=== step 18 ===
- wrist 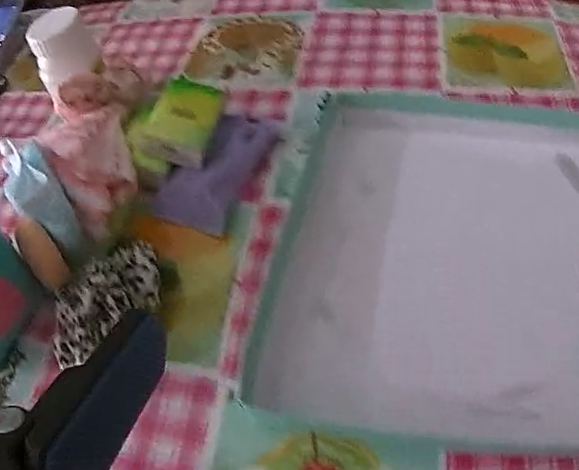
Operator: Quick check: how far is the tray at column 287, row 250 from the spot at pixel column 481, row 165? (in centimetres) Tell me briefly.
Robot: Roughly 14.5 cm in a straight line.
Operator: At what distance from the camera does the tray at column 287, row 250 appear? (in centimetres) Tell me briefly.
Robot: I'd estimate 30.3 cm.
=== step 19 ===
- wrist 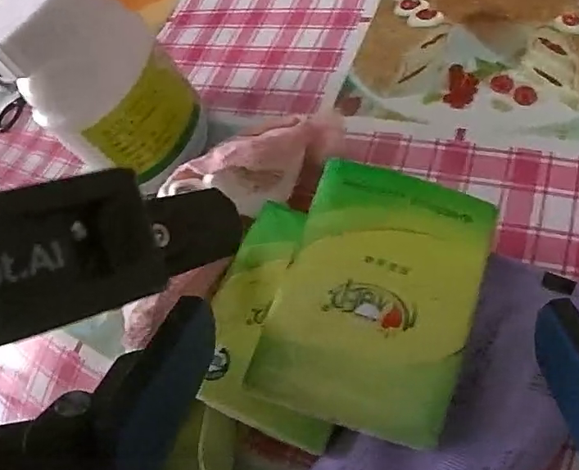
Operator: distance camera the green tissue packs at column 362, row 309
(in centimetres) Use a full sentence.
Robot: The green tissue packs at column 362, row 309 sit about 11.1 cm away.
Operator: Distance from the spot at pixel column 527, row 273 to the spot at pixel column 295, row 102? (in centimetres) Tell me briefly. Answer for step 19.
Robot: Looks like 12.4 cm.
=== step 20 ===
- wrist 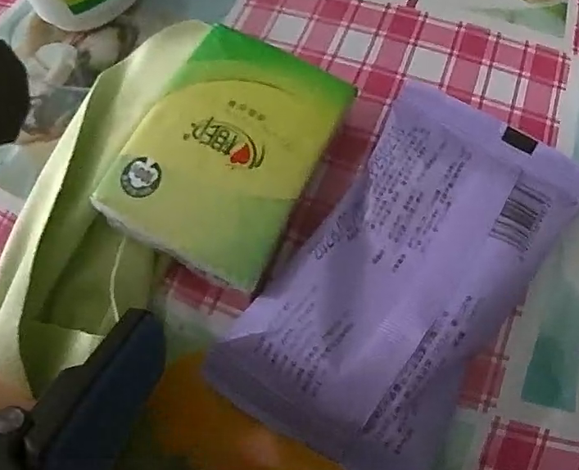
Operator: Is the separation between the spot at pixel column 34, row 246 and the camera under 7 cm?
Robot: No
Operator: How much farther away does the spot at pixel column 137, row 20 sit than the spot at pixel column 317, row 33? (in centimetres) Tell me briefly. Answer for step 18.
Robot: by 6.9 cm
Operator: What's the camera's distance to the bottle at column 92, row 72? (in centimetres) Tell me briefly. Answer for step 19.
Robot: Depth: 15.9 cm.
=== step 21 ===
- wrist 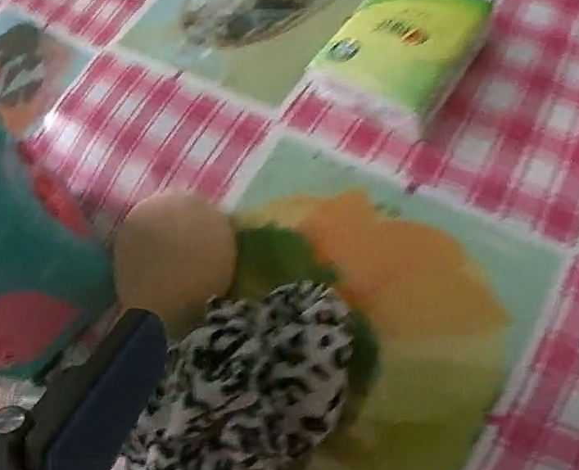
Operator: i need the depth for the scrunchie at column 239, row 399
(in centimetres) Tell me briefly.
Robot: The depth is 12.6 cm.
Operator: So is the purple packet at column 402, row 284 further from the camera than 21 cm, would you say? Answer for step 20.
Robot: No
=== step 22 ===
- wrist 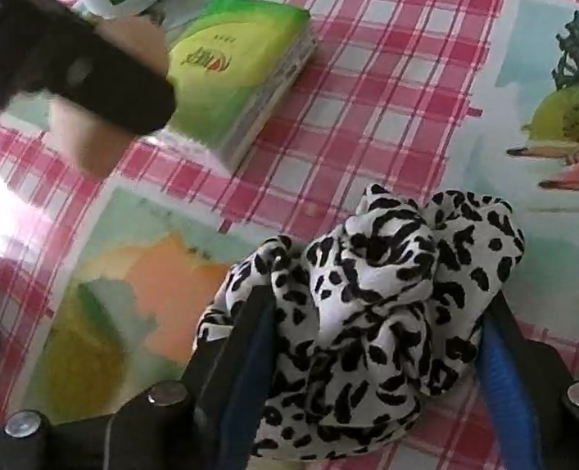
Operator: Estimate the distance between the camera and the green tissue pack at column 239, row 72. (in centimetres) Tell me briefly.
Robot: The depth is 16.0 cm.
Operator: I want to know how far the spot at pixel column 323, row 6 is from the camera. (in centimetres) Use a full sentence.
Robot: The spot at pixel column 323, row 6 sits about 19.4 cm away.
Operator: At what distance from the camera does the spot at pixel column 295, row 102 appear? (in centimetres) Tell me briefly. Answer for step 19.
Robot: About 20.9 cm from the camera.
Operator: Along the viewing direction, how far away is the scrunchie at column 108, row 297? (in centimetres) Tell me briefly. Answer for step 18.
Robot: Depth: 27.4 cm.
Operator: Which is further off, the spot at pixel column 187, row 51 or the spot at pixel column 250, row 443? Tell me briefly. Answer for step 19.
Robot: The spot at pixel column 187, row 51 is further.
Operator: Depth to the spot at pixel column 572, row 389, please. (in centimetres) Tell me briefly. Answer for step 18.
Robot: 22.6 cm from the camera.
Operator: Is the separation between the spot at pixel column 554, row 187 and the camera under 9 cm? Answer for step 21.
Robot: No
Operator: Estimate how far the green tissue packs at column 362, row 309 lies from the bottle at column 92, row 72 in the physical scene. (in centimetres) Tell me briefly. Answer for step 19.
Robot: Roughly 12.1 cm.
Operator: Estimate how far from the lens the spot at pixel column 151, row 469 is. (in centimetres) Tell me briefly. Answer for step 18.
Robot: Close to 24.4 cm.
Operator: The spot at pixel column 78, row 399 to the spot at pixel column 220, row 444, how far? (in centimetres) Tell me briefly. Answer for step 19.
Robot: My estimate is 7.3 cm.
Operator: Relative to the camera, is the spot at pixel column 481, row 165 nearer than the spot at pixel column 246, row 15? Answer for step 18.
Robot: Yes
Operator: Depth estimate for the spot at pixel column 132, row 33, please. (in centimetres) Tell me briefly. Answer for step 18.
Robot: Close to 50.7 cm.
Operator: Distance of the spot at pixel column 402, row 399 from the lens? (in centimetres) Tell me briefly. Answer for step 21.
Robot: I'd say 14.8 cm.
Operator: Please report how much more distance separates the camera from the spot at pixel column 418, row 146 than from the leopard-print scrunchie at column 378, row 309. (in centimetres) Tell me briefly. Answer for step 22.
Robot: Roughly 5.3 cm farther from the camera.
